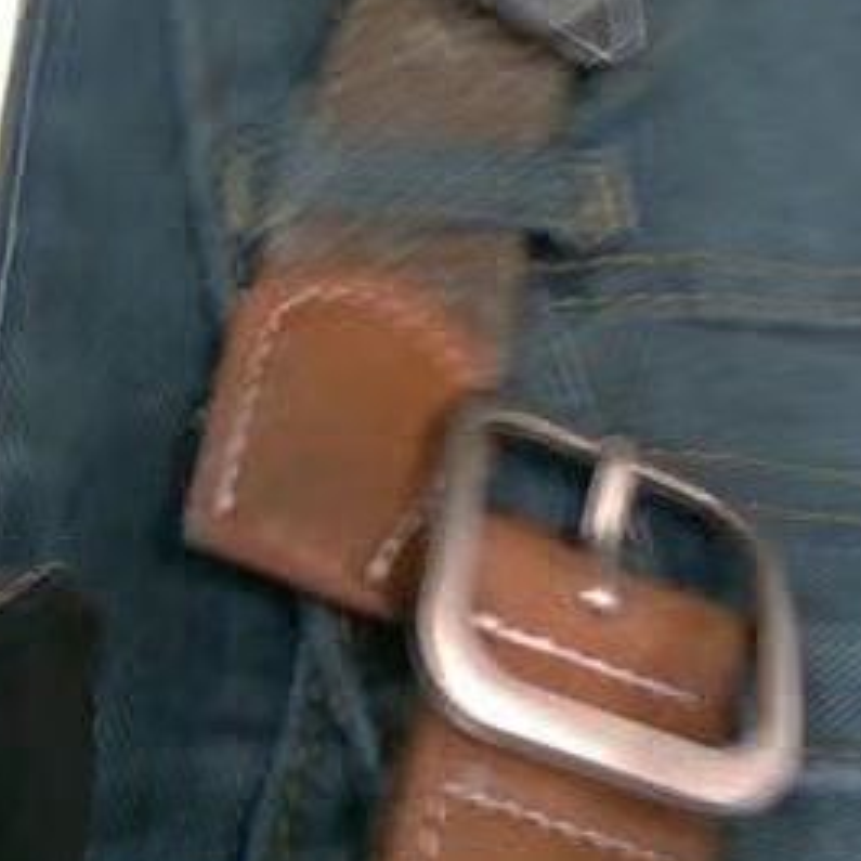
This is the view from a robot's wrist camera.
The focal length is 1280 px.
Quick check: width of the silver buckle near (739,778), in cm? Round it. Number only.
4
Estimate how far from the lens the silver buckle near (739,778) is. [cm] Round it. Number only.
12
